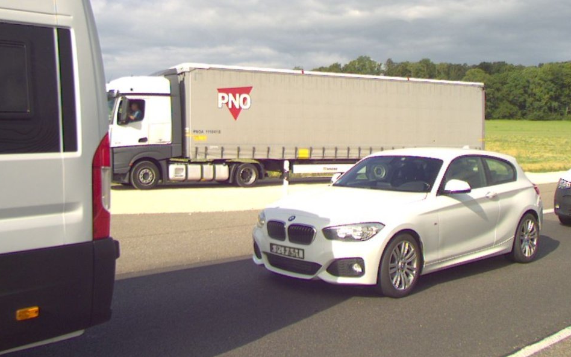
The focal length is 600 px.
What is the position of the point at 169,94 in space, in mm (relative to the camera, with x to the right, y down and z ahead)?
(-3837, -2664, 19427)

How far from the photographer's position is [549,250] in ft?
27.8

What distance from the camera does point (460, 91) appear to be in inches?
1003

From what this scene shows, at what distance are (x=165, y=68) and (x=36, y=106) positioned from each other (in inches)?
679

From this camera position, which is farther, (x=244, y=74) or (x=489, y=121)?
(x=489, y=121)

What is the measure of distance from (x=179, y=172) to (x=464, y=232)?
14359 millimetres

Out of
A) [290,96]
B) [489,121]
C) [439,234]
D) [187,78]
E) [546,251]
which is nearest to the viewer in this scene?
[439,234]

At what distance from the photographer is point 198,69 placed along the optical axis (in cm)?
1981

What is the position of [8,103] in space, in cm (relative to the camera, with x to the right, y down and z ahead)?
(-140, -37, 293)

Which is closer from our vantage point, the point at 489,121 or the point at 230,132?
the point at 230,132

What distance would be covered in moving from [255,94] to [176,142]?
3.31m

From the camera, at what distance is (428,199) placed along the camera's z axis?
628 centimetres

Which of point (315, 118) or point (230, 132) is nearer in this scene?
point (230, 132)

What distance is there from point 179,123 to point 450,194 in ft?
46.7

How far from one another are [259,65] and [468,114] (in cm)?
995

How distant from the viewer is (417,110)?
80.2ft

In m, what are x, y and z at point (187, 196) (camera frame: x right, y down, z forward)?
(-2.75, 0.48, 16.68)

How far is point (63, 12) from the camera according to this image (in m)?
3.20

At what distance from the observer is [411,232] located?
628 centimetres

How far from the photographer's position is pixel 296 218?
601 centimetres

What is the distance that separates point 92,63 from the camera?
3.30 m

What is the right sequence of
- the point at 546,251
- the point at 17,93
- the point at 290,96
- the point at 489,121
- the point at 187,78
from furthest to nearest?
the point at 489,121, the point at 290,96, the point at 187,78, the point at 546,251, the point at 17,93

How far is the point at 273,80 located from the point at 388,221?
15951mm
